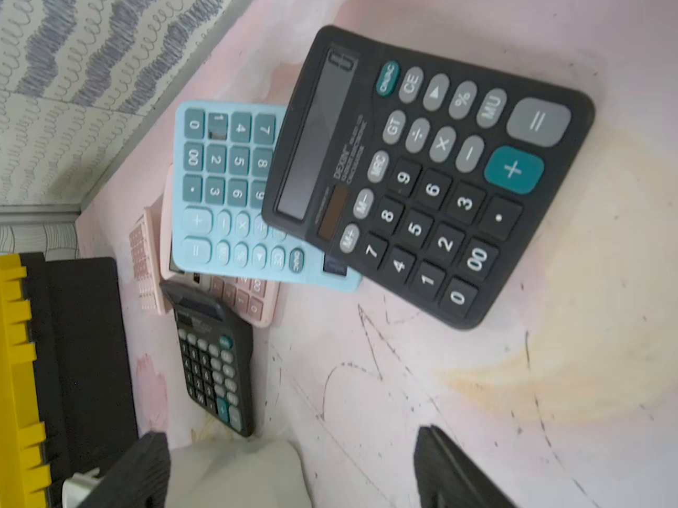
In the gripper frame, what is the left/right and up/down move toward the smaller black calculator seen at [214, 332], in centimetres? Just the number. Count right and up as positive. (-7.5, -13.6)
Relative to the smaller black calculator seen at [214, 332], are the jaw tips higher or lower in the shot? lower
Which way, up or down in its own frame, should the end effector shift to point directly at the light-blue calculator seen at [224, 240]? down
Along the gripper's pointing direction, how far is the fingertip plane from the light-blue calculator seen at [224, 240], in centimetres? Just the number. 17.7
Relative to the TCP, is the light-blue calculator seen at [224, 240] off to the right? no
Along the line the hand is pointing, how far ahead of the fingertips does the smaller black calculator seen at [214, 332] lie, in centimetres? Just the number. 21.2
